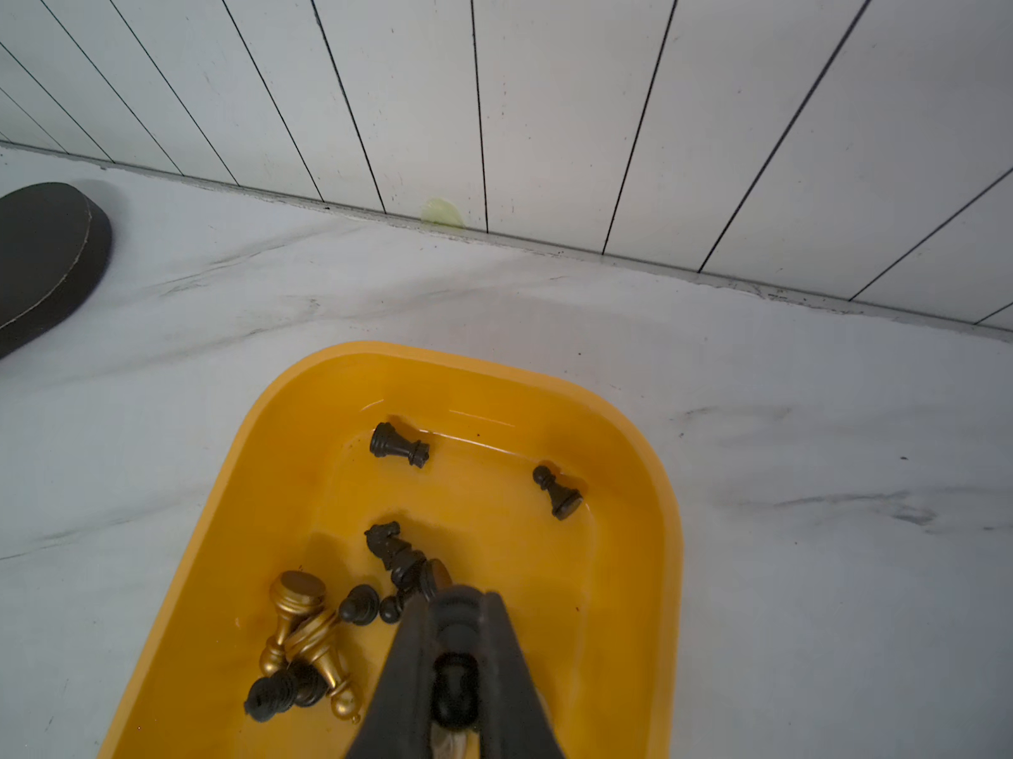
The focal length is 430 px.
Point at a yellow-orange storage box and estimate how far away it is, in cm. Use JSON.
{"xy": [230, 526], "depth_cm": 16.6}
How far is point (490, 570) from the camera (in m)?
0.198
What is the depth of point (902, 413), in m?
0.200
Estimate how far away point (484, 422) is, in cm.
20.1
